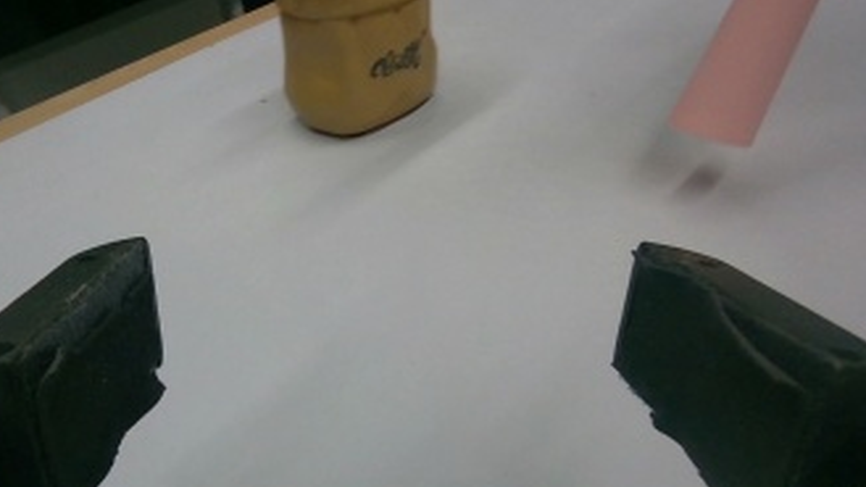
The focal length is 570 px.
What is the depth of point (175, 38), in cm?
174.2
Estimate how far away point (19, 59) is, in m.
1.49
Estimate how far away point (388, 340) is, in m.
0.20
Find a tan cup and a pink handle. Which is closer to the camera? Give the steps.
Tan cup: at (359, 43), depth ~ 26.9 cm
Pink handle: at (719, 111), depth ~ 21.1 cm
Comparison: 21.1 < 26.9
Closer to the camera: pink handle
